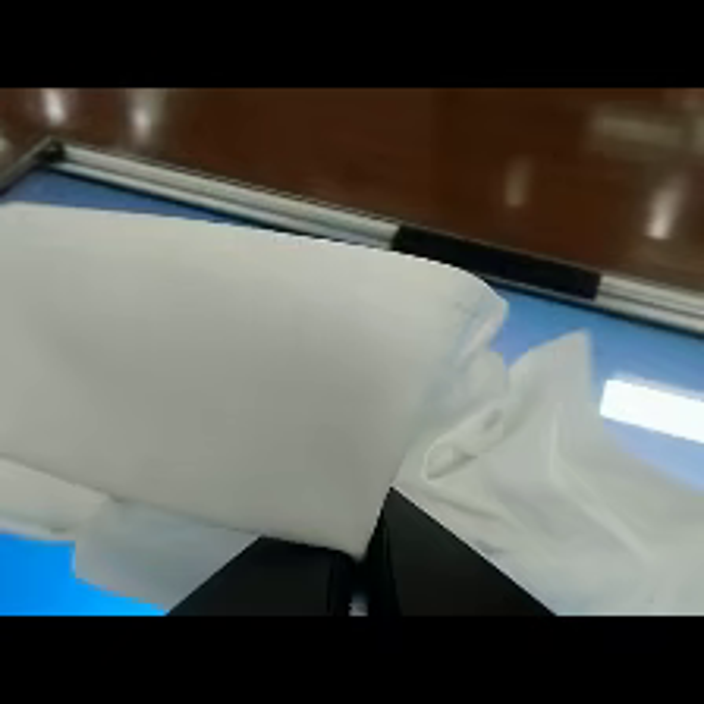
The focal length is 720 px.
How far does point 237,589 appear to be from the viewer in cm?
11.4

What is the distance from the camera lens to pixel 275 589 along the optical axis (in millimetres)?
114

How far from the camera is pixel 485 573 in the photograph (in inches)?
4.70

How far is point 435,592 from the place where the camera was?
0.115 m

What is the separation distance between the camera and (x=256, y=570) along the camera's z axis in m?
0.122

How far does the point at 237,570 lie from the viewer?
119 mm
